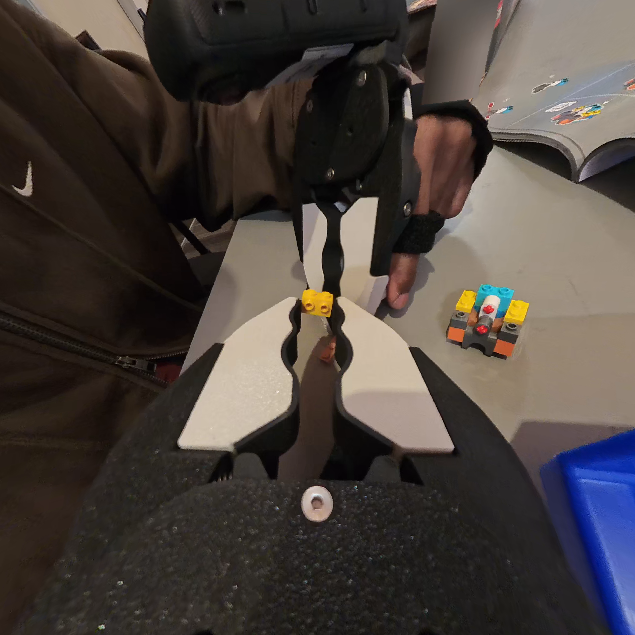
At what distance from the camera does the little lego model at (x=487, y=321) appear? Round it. 14 cm
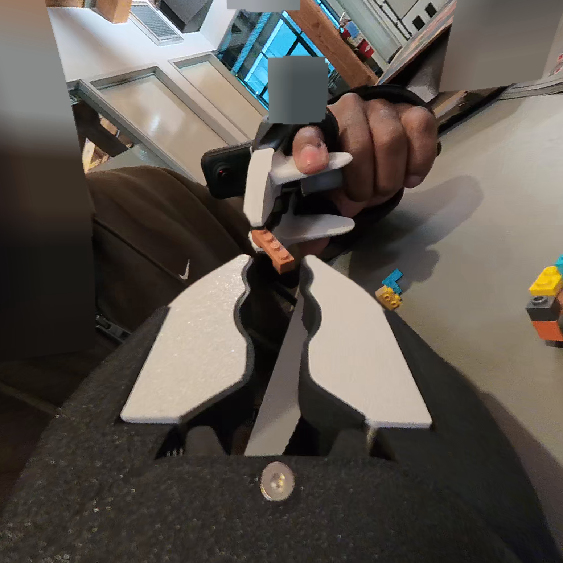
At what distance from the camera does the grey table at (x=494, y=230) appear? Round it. 19 cm
